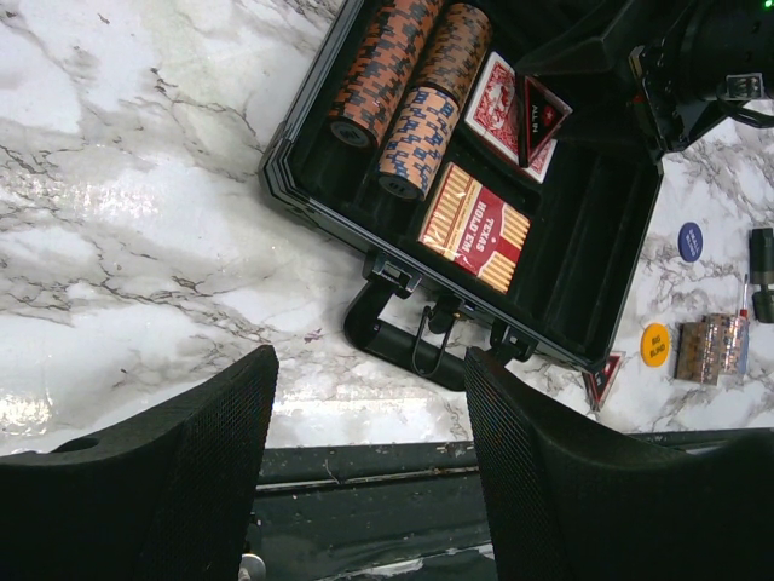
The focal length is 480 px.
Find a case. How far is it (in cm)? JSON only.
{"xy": [589, 211], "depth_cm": 44.6}
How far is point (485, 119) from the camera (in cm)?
36.1
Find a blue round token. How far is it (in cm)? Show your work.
Pixel: (692, 241)
Opposite edges: (691, 223), (691, 262)
Apparent size = 262 − 223 = 39 px
Real size ≈ 4.6 cm
Depth = focal length × real size / apparent size = 480 × 4.6 / 39 = 56.6 cm
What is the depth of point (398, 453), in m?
0.36
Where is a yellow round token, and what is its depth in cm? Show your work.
Pixel: (654, 347)
Opposite edges: (655, 323), (655, 367)
Apparent size = 367 − 323 = 44 px
Real size ≈ 4.9 cm
Depth = focal length × real size / apparent size = 480 × 4.9 / 44 = 53.5 cm
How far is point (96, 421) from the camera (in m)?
0.26
